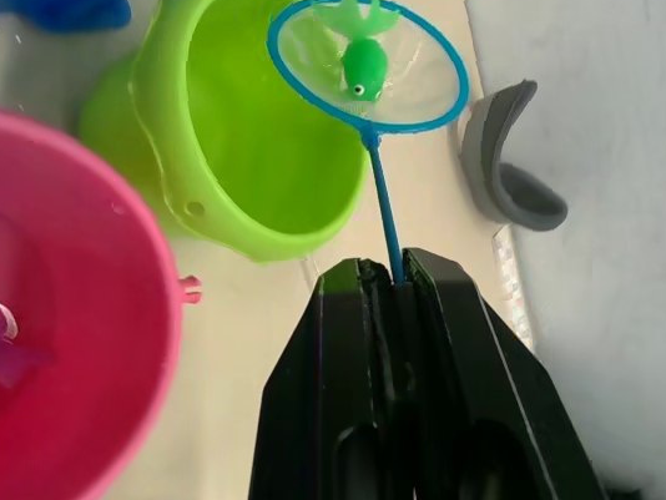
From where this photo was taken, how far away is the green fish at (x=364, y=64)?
16.7 cm.
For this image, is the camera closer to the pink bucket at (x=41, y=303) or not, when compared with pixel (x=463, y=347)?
No.
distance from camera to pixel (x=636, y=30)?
41.3 cm.
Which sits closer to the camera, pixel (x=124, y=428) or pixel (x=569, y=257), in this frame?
Pixel (x=124, y=428).
